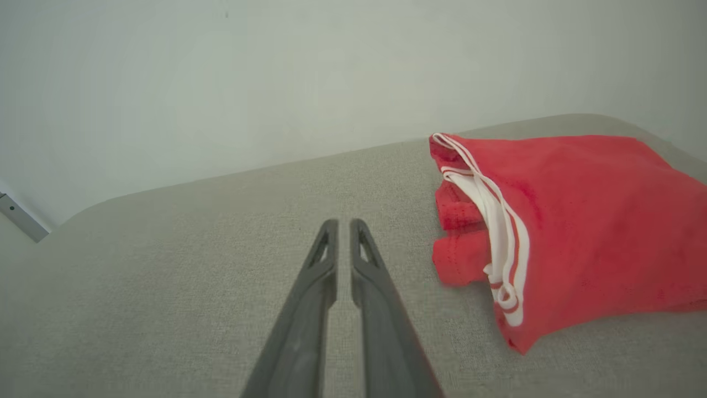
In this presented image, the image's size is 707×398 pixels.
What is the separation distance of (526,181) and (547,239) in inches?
1.73

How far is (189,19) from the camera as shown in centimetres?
50.0

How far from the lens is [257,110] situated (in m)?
0.595

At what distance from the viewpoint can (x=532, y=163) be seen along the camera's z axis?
0.212 meters

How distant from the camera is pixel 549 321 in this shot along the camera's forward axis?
149 millimetres

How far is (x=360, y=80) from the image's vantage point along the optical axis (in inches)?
21.55

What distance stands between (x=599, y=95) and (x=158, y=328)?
81.1cm

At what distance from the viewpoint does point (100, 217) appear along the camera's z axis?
0.468 meters

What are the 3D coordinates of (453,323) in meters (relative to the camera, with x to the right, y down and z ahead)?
(0.073, 0.091, 0.193)

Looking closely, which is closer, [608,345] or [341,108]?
[608,345]

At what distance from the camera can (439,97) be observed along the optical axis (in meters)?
0.559

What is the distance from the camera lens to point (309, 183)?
378 millimetres

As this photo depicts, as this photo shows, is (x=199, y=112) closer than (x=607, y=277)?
No

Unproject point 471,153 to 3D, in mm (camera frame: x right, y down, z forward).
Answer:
(95, -34, 215)

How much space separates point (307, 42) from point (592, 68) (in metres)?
0.552

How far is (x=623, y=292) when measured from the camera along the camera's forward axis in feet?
0.516

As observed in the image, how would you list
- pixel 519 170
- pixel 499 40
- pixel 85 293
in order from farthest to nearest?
pixel 499 40
pixel 85 293
pixel 519 170

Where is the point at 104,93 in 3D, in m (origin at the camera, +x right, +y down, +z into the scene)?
(-0.559, -0.235, 0.591)

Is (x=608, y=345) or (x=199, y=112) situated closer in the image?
(x=608, y=345)

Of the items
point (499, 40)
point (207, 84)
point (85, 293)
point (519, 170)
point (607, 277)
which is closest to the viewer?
point (607, 277)

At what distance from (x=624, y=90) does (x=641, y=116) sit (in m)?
0.084

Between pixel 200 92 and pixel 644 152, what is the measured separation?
706 mm

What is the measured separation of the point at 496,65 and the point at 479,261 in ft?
1.581
